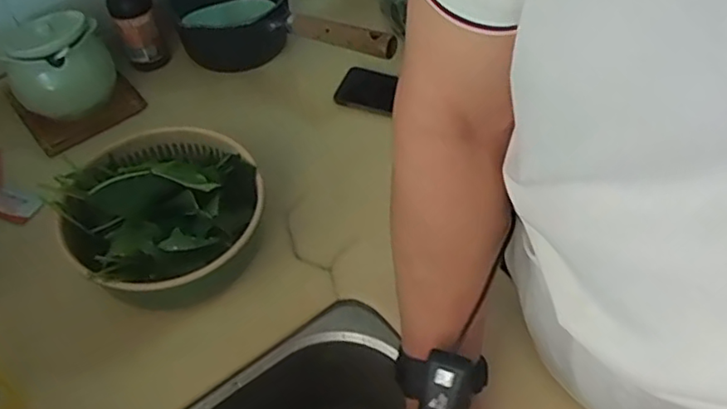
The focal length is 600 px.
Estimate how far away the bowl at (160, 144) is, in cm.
62.7
